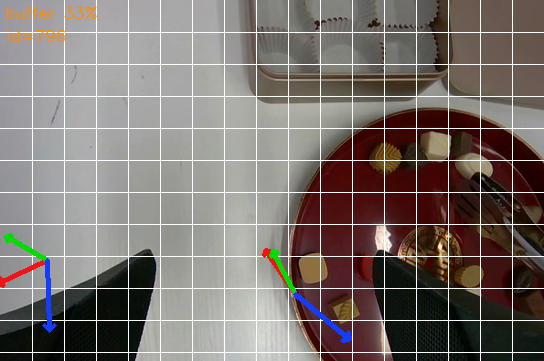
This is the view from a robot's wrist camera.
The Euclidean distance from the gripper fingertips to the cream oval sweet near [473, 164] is 12.0 inches.
